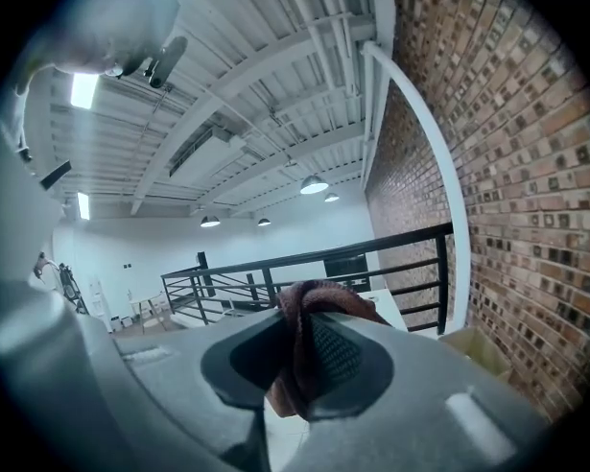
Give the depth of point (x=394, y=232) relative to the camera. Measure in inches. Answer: Point (x=394, y=232) sits about 98.4in away.
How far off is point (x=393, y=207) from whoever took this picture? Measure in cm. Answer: Its depth is about 225.1cm.
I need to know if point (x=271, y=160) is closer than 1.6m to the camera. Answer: no
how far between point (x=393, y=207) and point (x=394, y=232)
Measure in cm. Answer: 54.3cm
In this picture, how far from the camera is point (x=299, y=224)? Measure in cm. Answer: The camera is 601.7cm from point (x=299, y=224).
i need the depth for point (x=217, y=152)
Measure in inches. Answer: Point (x=217, y=152) sits about 75.9in away.
